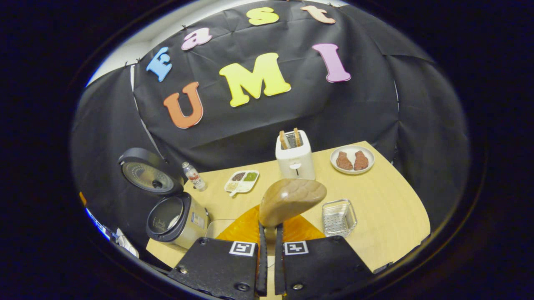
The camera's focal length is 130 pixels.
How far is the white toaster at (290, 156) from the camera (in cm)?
44.8
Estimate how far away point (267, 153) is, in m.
0.853
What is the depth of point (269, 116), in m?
0.747
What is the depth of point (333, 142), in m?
0.792
